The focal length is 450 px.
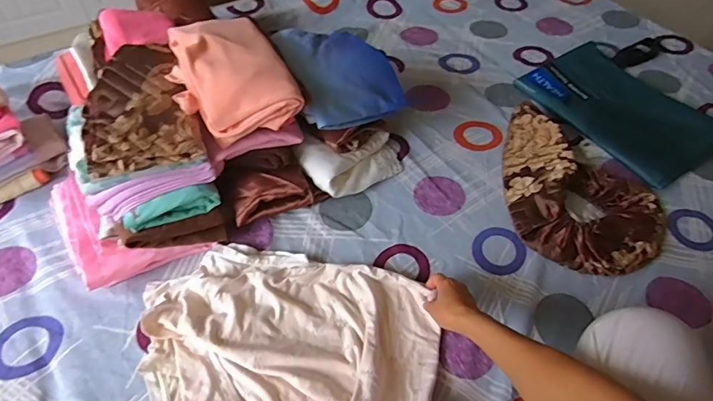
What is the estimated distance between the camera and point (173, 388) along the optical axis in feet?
1.93

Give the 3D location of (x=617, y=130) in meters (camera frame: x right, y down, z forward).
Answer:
(0.526, -0.140, 0.880)

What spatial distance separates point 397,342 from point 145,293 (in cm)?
37.8

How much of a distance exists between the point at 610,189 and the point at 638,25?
60.5cm

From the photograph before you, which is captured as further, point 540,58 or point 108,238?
point 540,58

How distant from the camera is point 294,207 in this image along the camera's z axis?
76.1cm

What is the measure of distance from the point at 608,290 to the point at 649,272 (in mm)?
78

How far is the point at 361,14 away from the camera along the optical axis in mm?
1154

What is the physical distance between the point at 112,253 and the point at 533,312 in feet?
2.05

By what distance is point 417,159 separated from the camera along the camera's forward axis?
85.4 centimetres

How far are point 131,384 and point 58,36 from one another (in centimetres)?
149.5

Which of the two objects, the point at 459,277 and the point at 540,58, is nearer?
the point at 459,277

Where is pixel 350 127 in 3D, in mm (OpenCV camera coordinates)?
(-9, -119, 739)

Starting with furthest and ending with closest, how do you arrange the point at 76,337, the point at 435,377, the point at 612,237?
the point at 612,237
the point at 76,337
the point at 435,377

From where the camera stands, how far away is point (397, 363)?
611 mm

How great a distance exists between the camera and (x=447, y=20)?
3.808 ft

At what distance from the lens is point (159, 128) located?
2.074 feet

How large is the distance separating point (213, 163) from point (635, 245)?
0.68 m

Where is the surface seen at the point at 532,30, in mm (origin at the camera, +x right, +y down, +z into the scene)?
(450, -433, 1134)

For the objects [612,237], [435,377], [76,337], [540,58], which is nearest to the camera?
[435,377]

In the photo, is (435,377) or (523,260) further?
(523,260)

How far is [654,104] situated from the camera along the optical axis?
0.90 metres

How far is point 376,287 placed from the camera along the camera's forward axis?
26.58 inches
